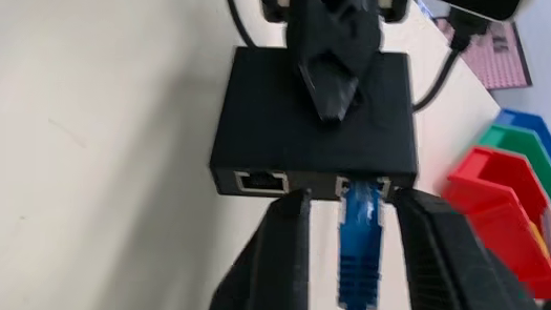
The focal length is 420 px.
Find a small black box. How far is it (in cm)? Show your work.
Position in the image: (273, 148)
Edge pixels: (220, 120), (413, 128)
Apparent size = sqrt((413 - 220)**2 + (128 - 120)**2) = 193 px
True size ~ 5.8 cm
Distance from the camera = focal length * true size / apparent size = 420 * 5.8 / 193 = 12.6 cm
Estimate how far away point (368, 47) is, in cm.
12.8
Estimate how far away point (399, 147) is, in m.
0.120
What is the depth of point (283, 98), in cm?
12.8
